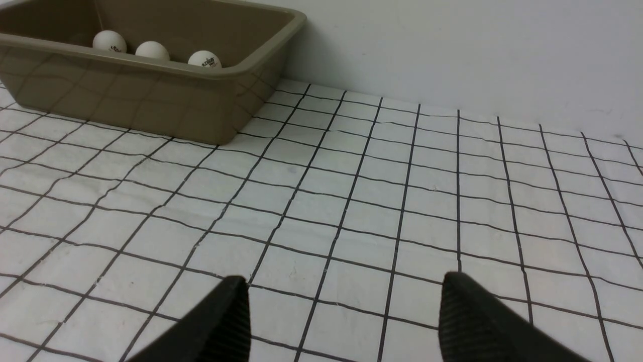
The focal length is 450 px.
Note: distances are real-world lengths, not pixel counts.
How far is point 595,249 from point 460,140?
0.610 ft

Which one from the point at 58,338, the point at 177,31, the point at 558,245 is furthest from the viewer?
the point at 177,31

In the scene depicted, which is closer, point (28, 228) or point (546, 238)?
point (28, 228)

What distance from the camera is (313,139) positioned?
1.604 ft

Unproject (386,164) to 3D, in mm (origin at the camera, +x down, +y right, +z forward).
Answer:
(-25, 55, 459)

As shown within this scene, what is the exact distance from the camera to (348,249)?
353 millimetres

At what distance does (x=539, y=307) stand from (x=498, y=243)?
0.220 ft

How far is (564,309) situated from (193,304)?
0.25 m

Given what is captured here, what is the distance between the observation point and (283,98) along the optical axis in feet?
1.86

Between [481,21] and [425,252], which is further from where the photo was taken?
[481,21]

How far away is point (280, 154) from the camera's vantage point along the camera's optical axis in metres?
0.46

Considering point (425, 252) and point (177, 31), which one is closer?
point (425, 252)

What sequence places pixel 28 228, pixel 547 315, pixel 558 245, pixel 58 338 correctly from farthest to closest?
pixel 558 245 → pixel 28 228 → pixel 547 315 → pixel 58 338

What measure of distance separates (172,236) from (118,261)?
4.1 cm

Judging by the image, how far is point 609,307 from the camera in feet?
1.06

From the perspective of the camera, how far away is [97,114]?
470 millimetres

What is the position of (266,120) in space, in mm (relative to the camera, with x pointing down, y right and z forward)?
(-77, -73, 513)

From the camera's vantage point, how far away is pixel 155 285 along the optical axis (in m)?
0.31

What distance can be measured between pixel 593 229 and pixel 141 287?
1.206ft

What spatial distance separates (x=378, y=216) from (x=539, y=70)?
0.29m

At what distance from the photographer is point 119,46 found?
59.4cm

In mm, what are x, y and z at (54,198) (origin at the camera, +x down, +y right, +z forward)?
(8, -226, 373)

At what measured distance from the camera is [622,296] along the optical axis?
1.097 ft
